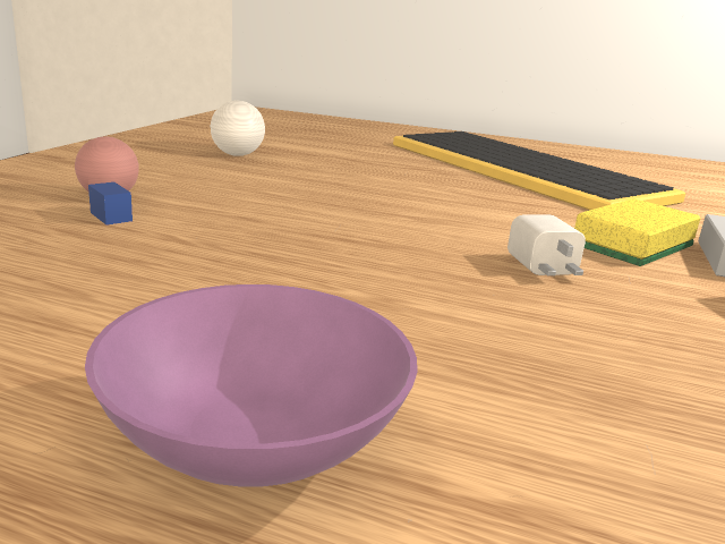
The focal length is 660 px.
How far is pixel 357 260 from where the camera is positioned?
50.9 centimetres

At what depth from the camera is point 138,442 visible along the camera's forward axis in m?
0.232

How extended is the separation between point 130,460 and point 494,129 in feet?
3.020

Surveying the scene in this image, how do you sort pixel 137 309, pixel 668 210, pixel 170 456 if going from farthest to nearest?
pixel 668 210
pixel 137 309
pixel 170 456

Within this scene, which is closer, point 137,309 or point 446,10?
point 137,309

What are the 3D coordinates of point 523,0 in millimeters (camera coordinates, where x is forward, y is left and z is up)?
(1005, -242, 407)

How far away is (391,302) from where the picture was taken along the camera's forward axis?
1.449ft

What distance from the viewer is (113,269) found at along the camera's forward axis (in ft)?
1.496

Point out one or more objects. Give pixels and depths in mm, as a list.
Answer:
- sponge (637, 230): 540 mm
- ball (237, 128): 772 mm
- bowl (250, 381): 326 mm

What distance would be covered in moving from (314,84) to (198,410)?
933 mm

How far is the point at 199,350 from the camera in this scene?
0.324m

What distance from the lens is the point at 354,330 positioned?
32.5 centimetres

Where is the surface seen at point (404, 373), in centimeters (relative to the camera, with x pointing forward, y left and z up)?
(27.8, -1.8, -4.3)

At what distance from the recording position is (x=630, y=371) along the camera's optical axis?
0.380 metres

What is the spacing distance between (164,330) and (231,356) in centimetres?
3.6

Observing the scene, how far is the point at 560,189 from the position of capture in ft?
2.357

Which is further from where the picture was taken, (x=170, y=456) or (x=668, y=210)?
(x=668, y=210)

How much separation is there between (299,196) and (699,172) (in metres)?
0.576
